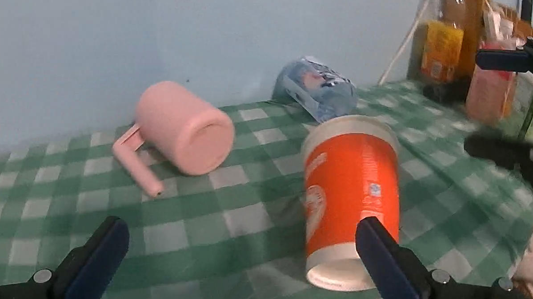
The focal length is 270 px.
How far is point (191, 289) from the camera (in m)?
0.17
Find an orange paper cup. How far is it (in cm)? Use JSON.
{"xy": [351, 194], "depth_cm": 15.8}
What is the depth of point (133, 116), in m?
0.37
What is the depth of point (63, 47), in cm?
28.3
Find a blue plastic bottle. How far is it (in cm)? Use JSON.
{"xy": [316, 92], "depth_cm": 33.2}
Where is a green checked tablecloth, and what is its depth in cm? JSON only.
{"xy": [198, 282], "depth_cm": 17.6}
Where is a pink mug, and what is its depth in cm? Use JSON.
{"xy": [184, 128], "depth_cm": 23.8}
